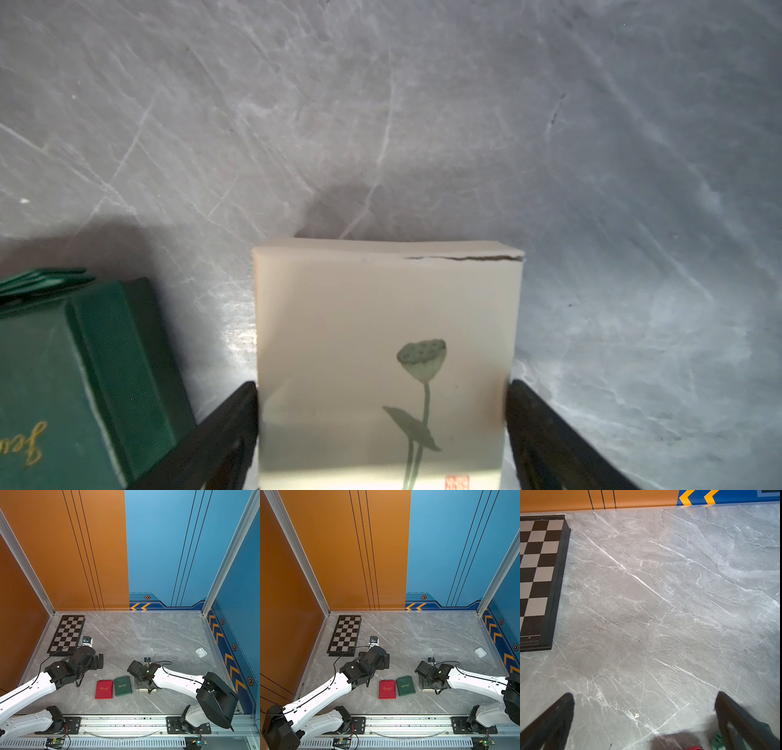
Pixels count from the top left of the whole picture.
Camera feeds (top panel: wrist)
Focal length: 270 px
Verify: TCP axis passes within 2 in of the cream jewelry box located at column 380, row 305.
Yep

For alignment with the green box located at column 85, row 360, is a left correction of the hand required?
Yep

